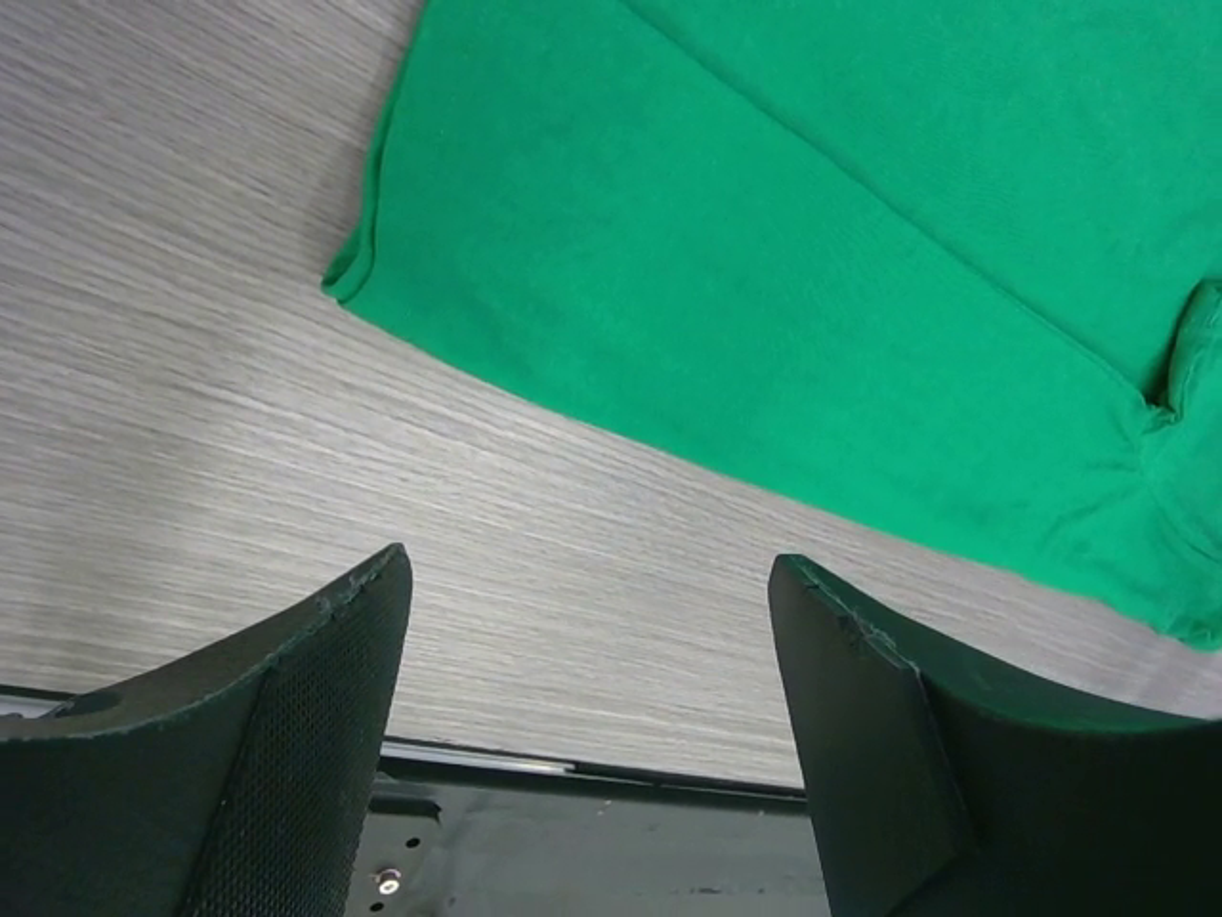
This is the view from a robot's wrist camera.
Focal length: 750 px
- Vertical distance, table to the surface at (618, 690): 0 cm
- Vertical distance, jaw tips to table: 12 cm
